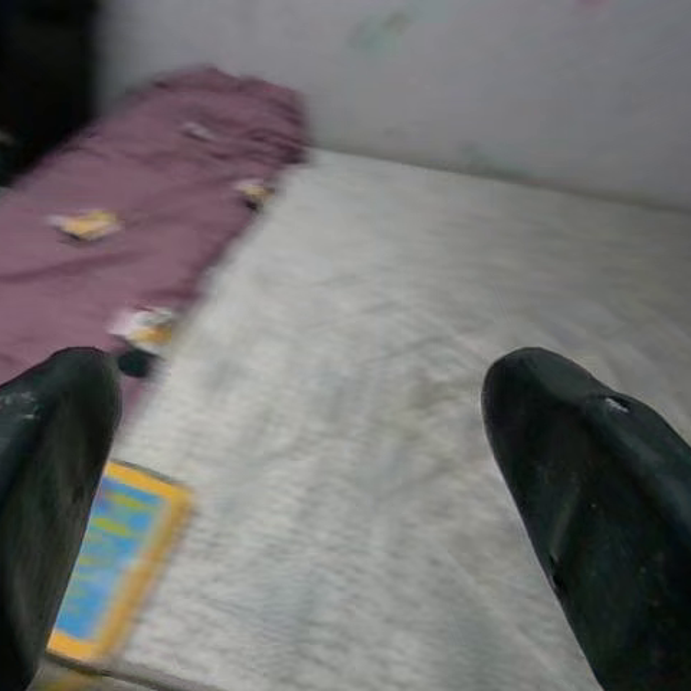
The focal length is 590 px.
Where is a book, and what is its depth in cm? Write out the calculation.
Pixel: (113, 553)
Edges: (91, 661), (153, 472)
Apparent span = sqrt((153 - 91)^2 + (661 - 472)^2) = 199 px
Physical span ≈ 16.3 cm
Depth = focal length * physical span / apparent span = 590 * 16.3 / 199 = 48.3 cm
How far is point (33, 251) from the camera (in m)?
0.867
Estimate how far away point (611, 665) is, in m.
0.069
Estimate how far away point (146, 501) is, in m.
0.517
